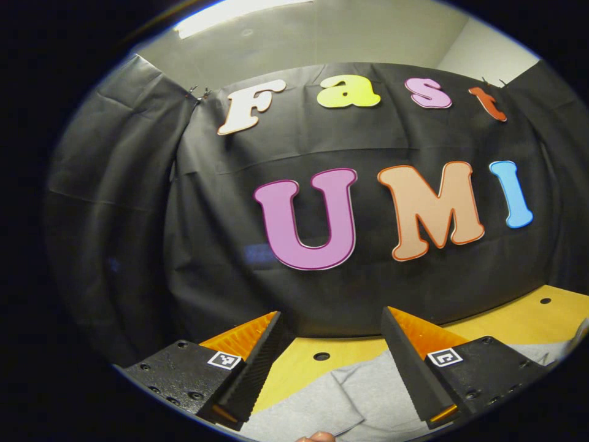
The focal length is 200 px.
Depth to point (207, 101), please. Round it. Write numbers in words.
Seventy-five centimetres.
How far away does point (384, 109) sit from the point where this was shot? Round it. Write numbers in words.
Fifty-five centimetres.
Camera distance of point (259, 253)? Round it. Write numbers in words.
Sixty-one centimetres.
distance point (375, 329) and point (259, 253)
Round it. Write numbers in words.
Forty-seven centimetres.
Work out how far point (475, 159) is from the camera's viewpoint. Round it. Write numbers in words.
Forty-three centimetres.
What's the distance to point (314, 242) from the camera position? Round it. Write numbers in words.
Fifty-six centimetres.
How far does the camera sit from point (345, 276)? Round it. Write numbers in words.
Fifty-three centimetres.
